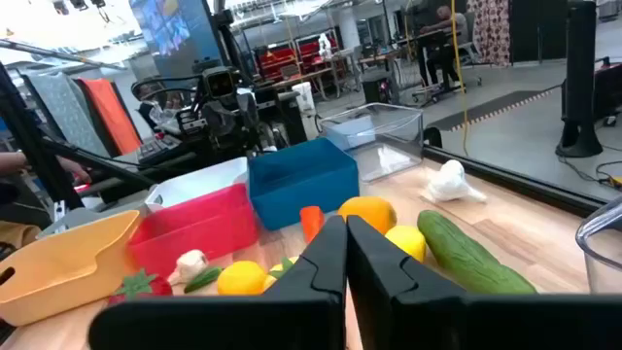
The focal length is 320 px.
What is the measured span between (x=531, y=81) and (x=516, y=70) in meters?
0.920

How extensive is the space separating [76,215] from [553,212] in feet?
2.736

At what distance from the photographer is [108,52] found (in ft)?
13.467

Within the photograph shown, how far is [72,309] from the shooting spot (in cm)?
44.4

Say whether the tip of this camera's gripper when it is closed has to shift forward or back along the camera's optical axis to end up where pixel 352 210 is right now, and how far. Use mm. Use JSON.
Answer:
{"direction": "forward", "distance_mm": 301}

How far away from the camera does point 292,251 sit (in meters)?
0.443

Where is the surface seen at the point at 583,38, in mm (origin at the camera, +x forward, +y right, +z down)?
(2035, 1734, -895)

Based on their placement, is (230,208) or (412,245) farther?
(230,208)

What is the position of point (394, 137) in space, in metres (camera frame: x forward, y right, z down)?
(0.607, 0.151, -0.075)

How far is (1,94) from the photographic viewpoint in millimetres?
595

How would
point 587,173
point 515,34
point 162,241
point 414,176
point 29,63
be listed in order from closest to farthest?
1. point 162,241
2. point 414,176
3. point 587,173
4. point 29,63
5. point 515,34

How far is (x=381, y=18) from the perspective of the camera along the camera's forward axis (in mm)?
4351

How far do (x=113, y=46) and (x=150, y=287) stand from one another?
4829mm

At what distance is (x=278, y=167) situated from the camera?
743 millimetres

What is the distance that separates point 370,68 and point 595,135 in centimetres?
277.1

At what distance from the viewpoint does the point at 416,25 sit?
4.190m

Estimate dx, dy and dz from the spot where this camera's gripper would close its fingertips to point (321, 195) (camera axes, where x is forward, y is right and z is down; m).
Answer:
(0.404, 0.000, 0.012)

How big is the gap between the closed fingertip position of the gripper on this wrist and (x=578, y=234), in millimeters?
167

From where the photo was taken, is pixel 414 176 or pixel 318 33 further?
pixel 318 33

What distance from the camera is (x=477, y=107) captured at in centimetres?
368.4

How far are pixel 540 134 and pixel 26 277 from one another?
10.745ft

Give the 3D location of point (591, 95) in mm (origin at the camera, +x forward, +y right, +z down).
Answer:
(2142, 1880, -553)

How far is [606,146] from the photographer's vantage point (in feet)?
7.371

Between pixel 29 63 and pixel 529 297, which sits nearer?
pixel 529 297

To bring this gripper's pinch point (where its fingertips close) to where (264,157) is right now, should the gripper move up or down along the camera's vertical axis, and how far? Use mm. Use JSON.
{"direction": "up", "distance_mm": 62}

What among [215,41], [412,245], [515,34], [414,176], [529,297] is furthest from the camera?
[515,34]

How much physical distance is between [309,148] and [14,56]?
505.8 centimetres
